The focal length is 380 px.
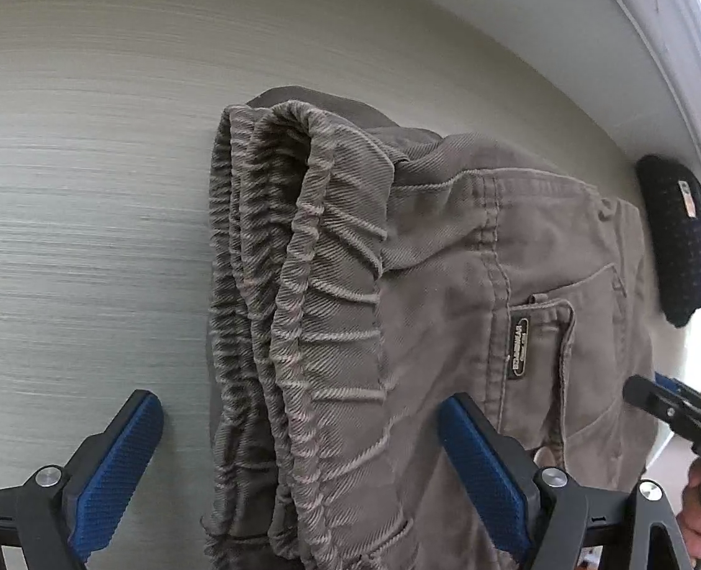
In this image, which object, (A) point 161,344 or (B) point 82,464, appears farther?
(A) point 161,344

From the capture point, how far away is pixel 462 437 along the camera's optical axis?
11.0cm

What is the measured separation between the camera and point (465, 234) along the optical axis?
15.0 centimetres

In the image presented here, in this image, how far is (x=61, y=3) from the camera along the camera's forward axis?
10.5 centimetres

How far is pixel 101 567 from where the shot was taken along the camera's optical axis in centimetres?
10.0

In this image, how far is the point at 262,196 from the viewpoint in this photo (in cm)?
9.4

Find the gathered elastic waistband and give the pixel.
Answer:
(314, 263)

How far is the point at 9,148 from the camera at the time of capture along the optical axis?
98mm

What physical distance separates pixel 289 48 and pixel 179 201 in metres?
0.11

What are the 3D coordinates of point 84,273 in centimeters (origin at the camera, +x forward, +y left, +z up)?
(11.5, 9.8, 0.4)

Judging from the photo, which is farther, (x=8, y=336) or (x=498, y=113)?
(x=498, y=113)

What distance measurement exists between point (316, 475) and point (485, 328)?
3.76 inches

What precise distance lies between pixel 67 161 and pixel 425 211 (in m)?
0.14

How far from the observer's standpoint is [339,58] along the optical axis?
0.616 feet

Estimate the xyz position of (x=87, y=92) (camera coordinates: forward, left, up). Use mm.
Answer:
(117, 108, 83)

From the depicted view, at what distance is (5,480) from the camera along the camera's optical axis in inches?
3.38

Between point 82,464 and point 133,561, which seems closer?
point 82,464

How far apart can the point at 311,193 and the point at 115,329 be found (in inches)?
3.66
